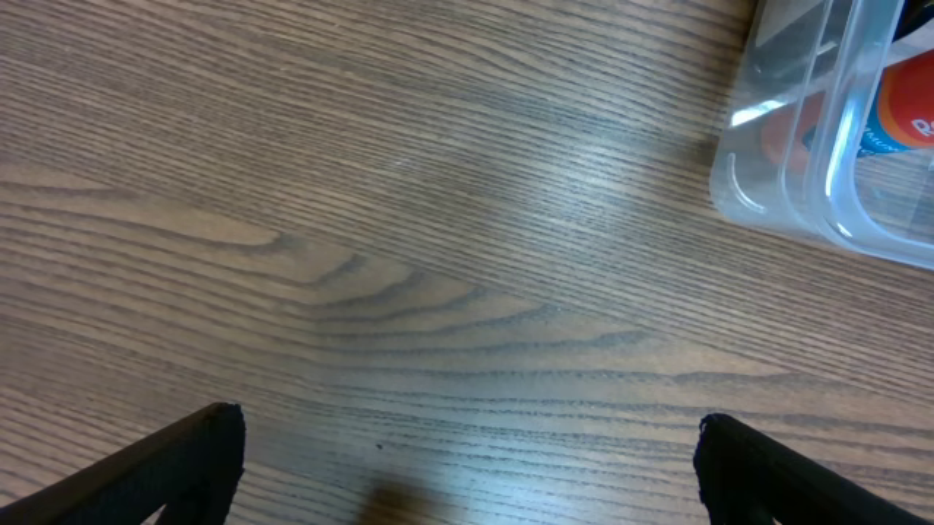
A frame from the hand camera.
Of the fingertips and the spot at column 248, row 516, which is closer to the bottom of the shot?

the spot at column 248, row 516

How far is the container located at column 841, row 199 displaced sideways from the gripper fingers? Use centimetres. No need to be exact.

right 10

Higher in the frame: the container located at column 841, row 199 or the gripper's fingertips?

the container located at column 841, row 199

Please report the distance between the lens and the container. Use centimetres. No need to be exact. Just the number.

12

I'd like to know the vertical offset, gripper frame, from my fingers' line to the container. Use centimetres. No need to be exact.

up 3

